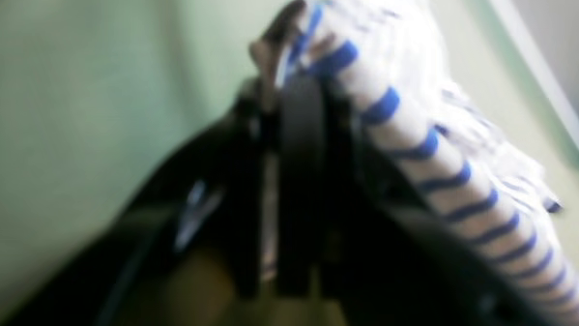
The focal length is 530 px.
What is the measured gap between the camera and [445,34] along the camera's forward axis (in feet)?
1.943

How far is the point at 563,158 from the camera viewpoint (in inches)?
29.97

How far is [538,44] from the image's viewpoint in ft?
2.623

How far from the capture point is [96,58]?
298 mm

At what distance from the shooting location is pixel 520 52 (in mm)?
736

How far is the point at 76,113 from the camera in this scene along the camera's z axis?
0.284 meters

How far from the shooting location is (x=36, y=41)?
0.905 feet

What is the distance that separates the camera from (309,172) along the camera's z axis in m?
0.099

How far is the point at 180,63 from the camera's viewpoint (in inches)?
13.31
